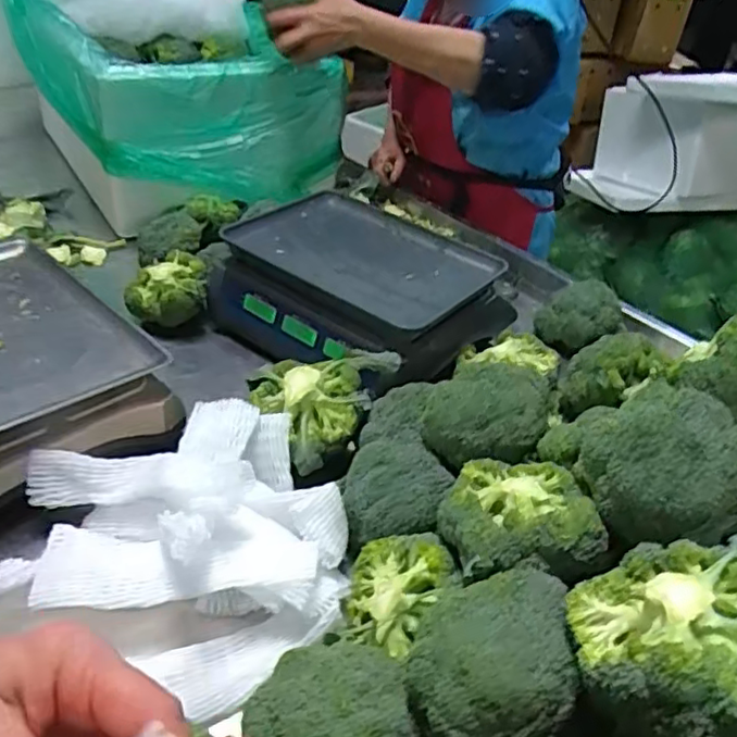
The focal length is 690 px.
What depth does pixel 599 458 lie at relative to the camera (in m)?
0.528

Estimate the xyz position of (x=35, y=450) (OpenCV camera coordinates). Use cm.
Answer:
(-30.7, 7.6, 63.2)

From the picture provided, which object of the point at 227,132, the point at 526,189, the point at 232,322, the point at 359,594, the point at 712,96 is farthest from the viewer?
the point at 712,96

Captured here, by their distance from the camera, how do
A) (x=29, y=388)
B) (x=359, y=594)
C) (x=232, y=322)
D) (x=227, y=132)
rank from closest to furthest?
(x=359, y=594) < (x=29, y=388) < (x=232, y=322) < (x=227, y=132)

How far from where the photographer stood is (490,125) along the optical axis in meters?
1.161

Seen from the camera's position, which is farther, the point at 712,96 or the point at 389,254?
the point at 712,96

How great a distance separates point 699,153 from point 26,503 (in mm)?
1904

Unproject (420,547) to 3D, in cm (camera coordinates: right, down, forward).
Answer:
(4.3, 15.1, 57.4)

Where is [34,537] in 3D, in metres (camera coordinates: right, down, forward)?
(-0.323, 0.164, 0.663)

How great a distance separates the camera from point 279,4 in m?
1.050

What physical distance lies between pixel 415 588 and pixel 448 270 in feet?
1.609

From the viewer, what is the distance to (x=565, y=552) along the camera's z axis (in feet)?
1.661

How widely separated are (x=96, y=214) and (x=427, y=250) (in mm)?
578

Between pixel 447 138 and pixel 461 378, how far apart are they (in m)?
0.763

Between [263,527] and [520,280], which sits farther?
[520,280]

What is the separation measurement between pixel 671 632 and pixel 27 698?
328 mm

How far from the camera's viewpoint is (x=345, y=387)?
0.774 metres

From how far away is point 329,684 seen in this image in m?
0.467

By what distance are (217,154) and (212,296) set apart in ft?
0.966

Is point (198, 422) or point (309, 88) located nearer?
point (198, 422)

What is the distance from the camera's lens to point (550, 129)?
121.4 cm

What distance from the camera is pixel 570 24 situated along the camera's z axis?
1.147 meters

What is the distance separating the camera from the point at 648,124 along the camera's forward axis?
1944 millimetres
